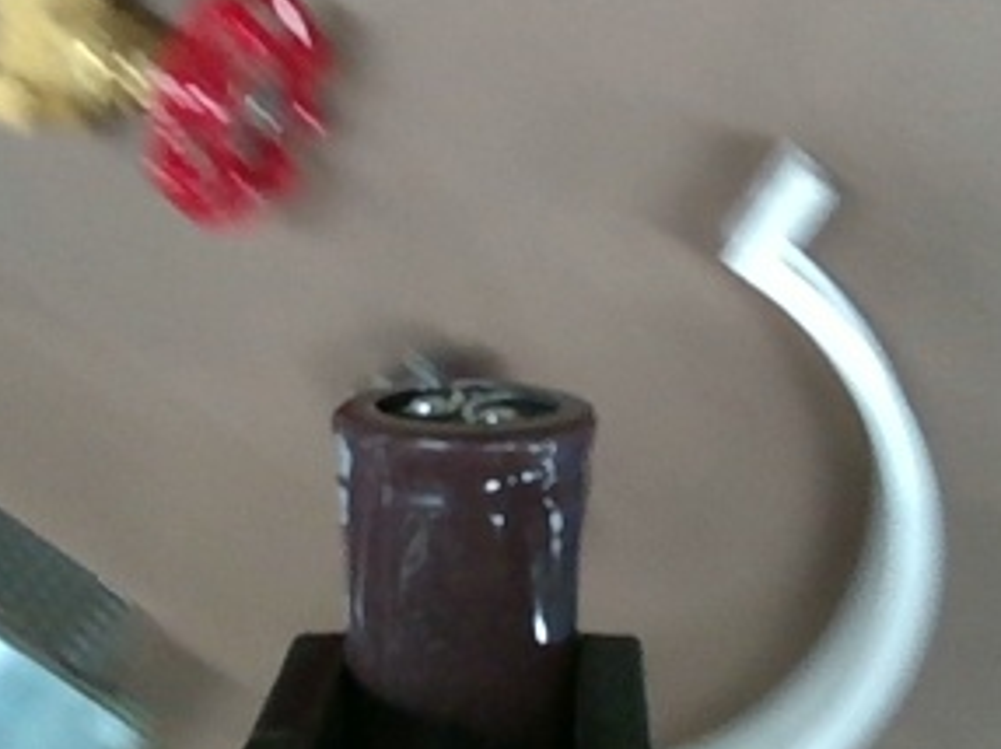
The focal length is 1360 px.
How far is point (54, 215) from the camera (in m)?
0.31
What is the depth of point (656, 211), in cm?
30.4
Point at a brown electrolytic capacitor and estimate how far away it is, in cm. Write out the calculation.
Pixel: (460, 477)
Edge pixels: (358, 684), (568, 684)
Size in pixels = 568 − 358 = 210 px
True size ≈ 2.3 cm
Depth = focal length × true size ÷ size in pixels = 1360 × 2.3 ÷ 210 = 14.9 cm
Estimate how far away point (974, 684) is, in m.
0.33
